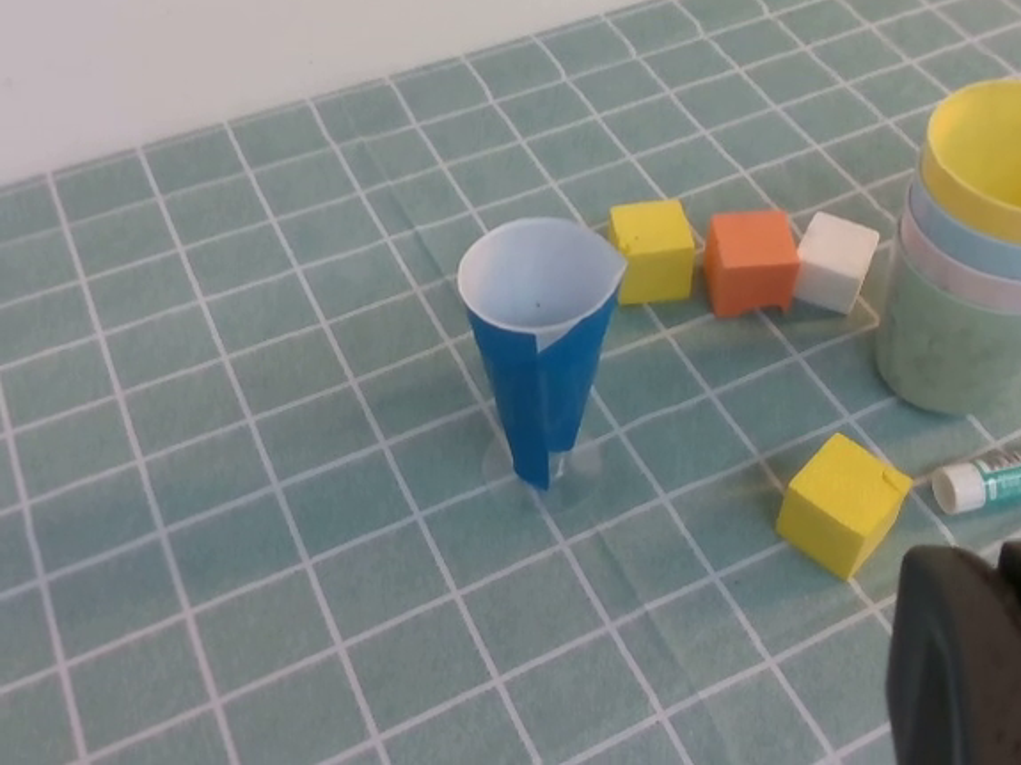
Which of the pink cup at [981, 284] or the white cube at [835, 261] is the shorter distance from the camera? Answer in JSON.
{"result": "pink cup"}

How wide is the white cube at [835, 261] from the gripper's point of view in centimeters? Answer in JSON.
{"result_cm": 3.3}

